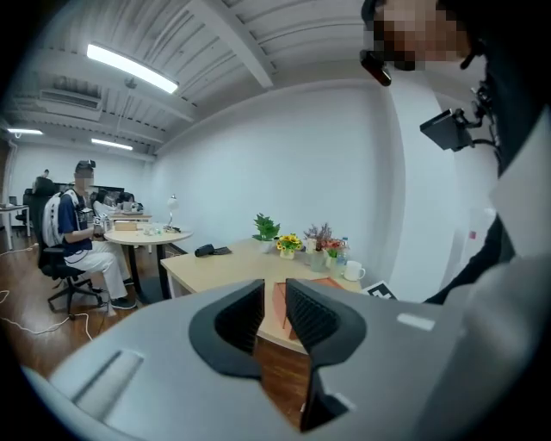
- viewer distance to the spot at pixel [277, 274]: 0.7 m
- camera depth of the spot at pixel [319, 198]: 1.2 m
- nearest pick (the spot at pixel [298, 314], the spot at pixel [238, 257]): the spot at pixel [298, 314]
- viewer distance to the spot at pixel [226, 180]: 1.7 m
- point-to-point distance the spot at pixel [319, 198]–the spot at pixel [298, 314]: 1.3 m
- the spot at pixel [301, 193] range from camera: 1.3 m
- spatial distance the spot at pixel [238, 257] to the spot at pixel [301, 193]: 0.9 m
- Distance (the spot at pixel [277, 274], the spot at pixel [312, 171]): 1.1 m
